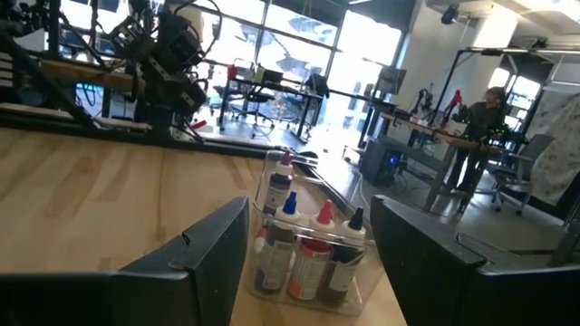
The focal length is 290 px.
How much extra distance from the camera does point (298, 115) have compared with the dark-capped bottle at (356, 218)? Tell me briefly.
It's 392 cm deeper.
From where this photo was taken, how far away is point (355, 245)? Tell me briefly.
About 31 cm.
What's the 3D distance the red-capped bottle at (323, 215) to the blue-capped bottle at (289, 204)? Tell me briefly.
They're about 4 cm apart.
Can you see whether the red-capped bottle at (323, 215) or point (488, 229) is farther from the camera? Tell me briefly.
Farther: point (488, 229)
Estimate depth: the blue-capped bottle at (289, 204). Tell me briefly.
That's 32 cm.
Find how much deeper point (459, 65) is than point (380, 220) in this image. Tell me briefly.
417 cm farther.
Measure point (488, 229) to the dark-capped bottle at (356, 218), straight line. Tell me briefly.
Roughly 350 cm in a straight line.
What depth does the camera see point (242, 26) at? Tell me briefly.
It's roughly 403 cm from the lens.
